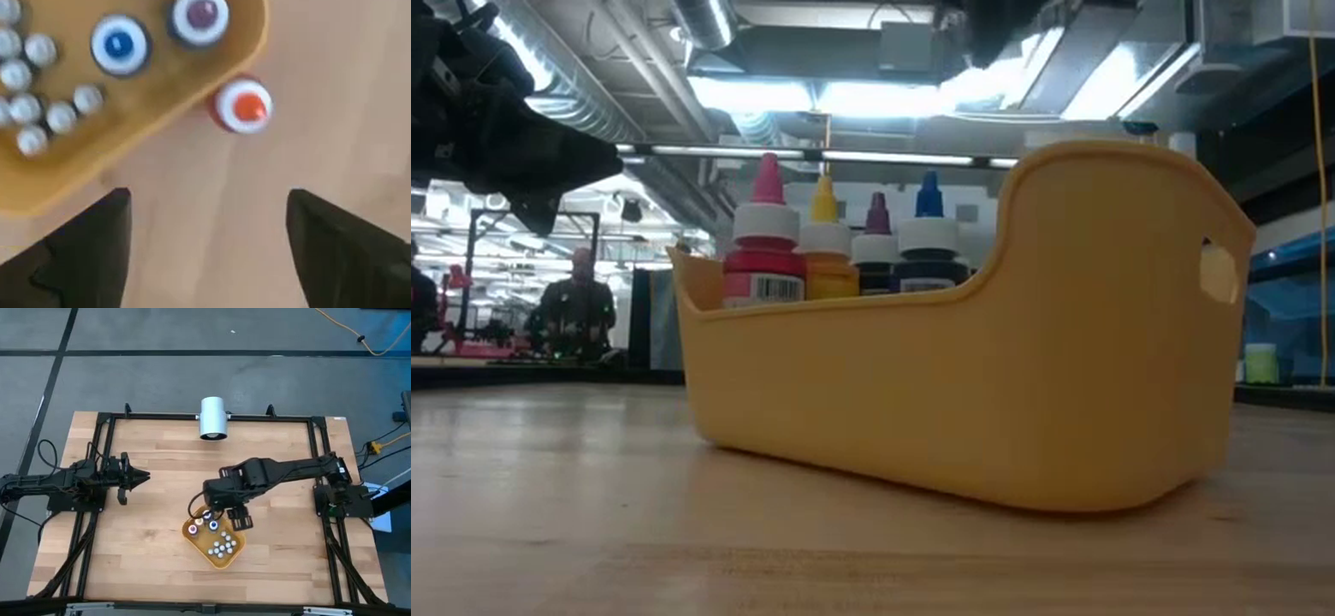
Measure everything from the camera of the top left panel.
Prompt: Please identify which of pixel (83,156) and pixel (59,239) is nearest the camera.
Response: pixel (59,239)

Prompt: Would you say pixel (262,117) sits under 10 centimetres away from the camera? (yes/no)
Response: no

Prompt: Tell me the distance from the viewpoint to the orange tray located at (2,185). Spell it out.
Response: twenty-five centimetres

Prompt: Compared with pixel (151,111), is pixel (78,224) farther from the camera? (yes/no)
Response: no

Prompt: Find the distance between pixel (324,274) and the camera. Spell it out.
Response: nine centimetres

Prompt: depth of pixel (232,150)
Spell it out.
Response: thirty-two centimetres

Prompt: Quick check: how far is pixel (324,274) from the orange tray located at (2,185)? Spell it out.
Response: twenty-three centimetres

